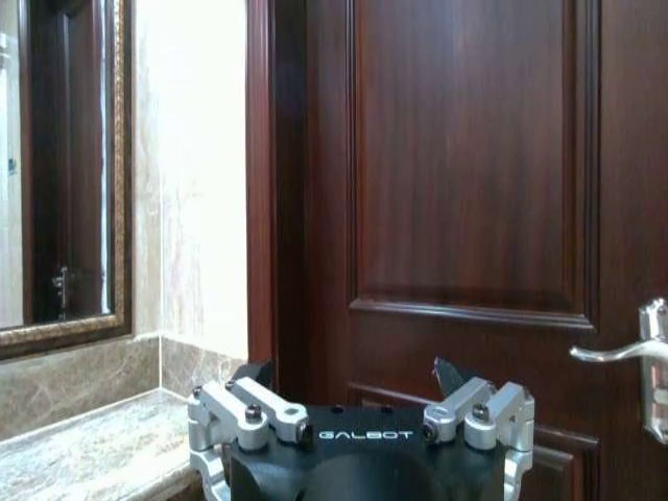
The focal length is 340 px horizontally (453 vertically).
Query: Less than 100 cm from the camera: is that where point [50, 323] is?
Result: yep
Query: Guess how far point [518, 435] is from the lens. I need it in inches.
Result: approx. 6 in
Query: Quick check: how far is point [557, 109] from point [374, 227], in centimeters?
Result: approx. 35 cm
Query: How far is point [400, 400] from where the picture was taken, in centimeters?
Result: approx. 67 cm
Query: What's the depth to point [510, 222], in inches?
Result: approx. 22 in
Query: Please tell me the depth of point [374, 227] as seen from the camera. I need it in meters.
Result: approx. 0.71 m
